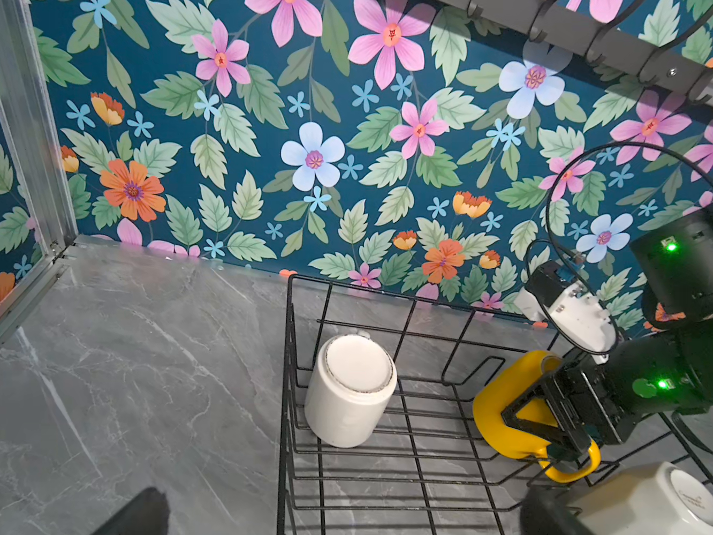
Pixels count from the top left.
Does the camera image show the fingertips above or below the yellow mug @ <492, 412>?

Below.

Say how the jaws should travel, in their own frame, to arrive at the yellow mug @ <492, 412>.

Right: 6.0 in / down: 7.2 in / forward: 8.9 in.

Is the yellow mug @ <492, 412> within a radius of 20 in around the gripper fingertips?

Yep.

